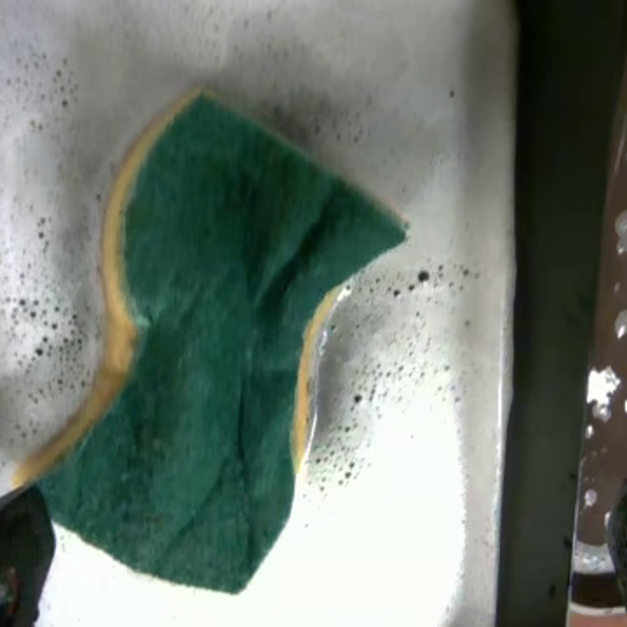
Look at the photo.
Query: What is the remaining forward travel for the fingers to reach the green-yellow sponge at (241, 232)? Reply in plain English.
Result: Along the gripper's pointing direction, the green-yellow sponge at (241, 232) lies ahead of the fingertips by 7.1 centimetres.
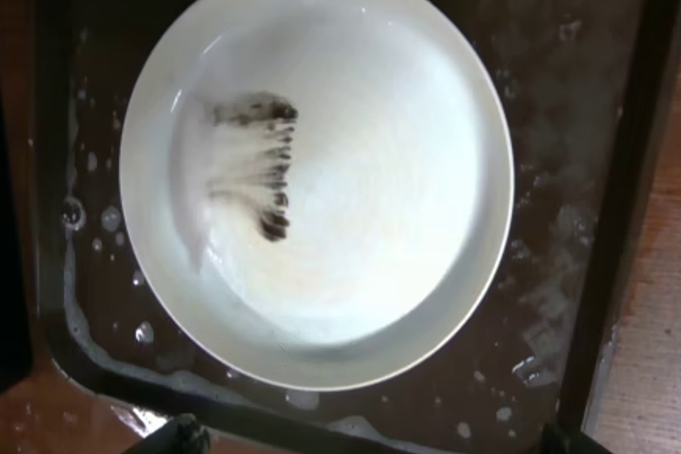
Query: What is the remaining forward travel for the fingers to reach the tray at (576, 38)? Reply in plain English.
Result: Along the gripper's pointing direction, the tray at (576, 38) lies ahead of the fingertips by 15.2 centimetres.
